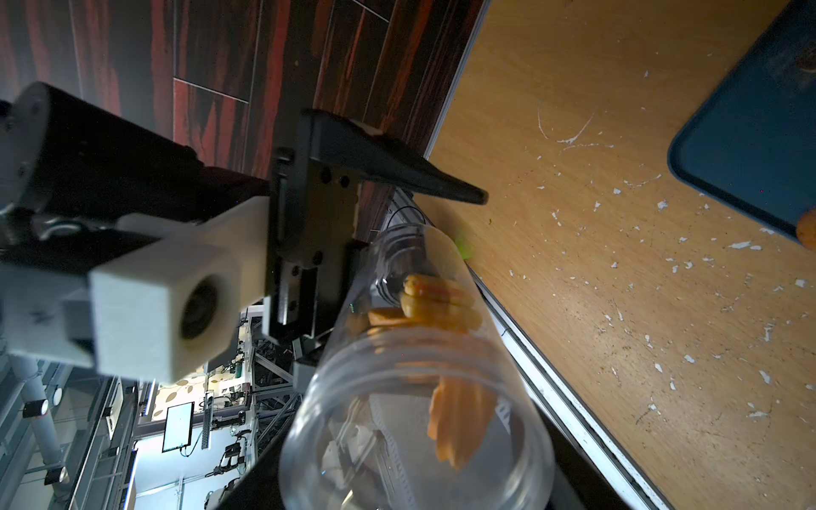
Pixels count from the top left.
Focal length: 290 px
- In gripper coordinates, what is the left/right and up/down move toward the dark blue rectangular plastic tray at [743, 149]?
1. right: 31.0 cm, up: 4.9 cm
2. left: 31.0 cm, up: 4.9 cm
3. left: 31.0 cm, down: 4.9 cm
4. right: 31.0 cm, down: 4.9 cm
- 1. right: 31.0 cm, up: 4.9 cm
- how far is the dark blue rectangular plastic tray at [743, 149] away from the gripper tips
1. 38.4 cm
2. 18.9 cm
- 1. 38.4 cm
